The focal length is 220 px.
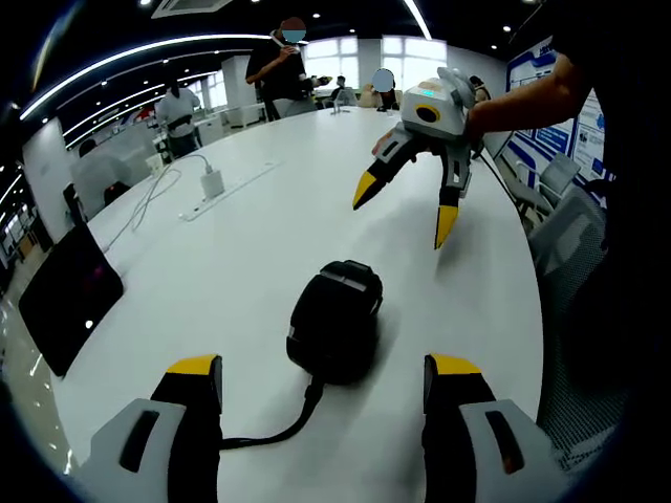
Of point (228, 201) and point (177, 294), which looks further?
point (228, 201)

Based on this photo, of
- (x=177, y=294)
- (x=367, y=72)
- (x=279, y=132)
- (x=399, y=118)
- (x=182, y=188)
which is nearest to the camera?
(x=177, y=294)

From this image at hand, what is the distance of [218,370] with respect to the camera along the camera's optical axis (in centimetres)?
9.2

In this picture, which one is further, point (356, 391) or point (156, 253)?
point (156, 253)

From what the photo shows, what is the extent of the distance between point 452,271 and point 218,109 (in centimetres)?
678.5

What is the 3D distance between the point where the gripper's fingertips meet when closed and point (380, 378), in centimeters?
8.6

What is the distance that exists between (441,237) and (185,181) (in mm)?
681

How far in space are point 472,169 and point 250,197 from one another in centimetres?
62.7

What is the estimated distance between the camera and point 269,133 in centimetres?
90.1

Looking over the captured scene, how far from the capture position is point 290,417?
14.6cm

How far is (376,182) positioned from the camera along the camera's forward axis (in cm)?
25.1

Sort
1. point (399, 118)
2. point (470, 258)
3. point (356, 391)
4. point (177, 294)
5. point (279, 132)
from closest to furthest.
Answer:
1. point (356, 391)
2. point (177, 294)
3. point (470, 258)
4. point (279, 132)
5. point (399, 118)

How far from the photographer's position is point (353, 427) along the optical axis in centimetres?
14.1

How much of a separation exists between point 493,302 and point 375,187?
0.21m

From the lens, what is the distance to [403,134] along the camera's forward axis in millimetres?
234

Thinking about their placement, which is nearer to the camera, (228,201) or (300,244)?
(300,244)

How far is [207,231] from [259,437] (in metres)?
0.33

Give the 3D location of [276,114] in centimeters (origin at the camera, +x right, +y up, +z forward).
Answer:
(-38.5, 99.8, 129.6)

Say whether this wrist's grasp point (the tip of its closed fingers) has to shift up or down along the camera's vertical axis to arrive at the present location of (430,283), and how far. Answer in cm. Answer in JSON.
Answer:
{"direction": "up", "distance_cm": 2.7}

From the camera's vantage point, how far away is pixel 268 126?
3.504 ft

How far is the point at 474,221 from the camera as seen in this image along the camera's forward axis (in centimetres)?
33.6

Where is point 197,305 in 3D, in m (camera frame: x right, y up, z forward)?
(-0.164, -0.059, 0.234)

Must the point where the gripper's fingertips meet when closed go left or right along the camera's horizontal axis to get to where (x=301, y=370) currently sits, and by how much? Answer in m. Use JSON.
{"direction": "left", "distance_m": 0.030}

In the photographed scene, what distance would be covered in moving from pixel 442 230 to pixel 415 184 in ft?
0.82

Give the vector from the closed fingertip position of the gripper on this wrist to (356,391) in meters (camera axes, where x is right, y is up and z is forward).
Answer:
(0.018, -0.056, 0.049)

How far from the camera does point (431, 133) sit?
0.21 metres

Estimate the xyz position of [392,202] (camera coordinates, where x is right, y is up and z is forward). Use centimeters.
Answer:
(11.0, 9.7, 37.9)
